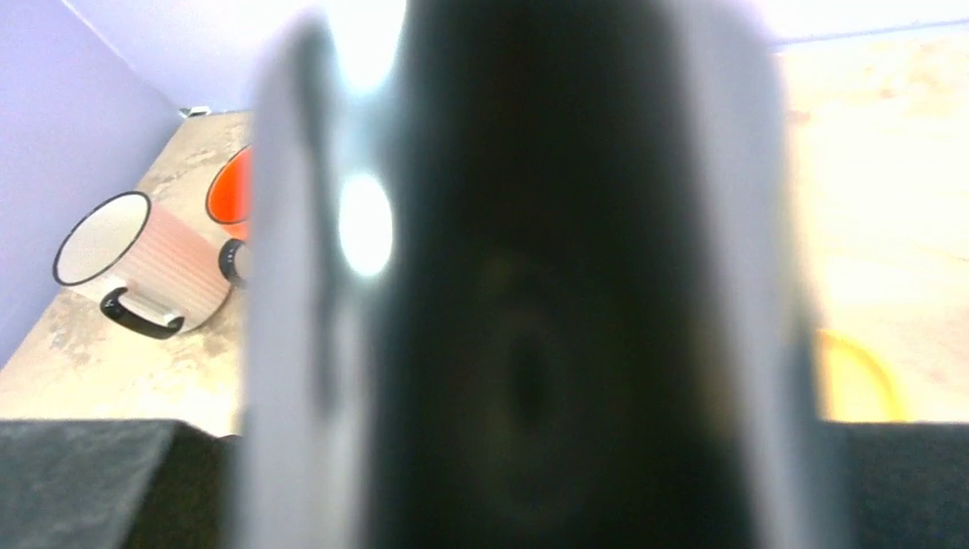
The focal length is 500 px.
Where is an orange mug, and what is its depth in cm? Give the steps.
Location: (226, 199)
Endpoints: (209, 215), (247, 216)
Size in the image = sqrt((247 - 209)^2 + (216 - 215)^2) = 38 px
Physical size: about 2.9 cm
Distance from the camera = focal length * physical size / size in the image = 500 * 2.9 / 38 = 38.2 cm
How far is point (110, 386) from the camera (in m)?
0.432
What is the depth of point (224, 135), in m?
0.596
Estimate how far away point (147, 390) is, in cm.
41.3
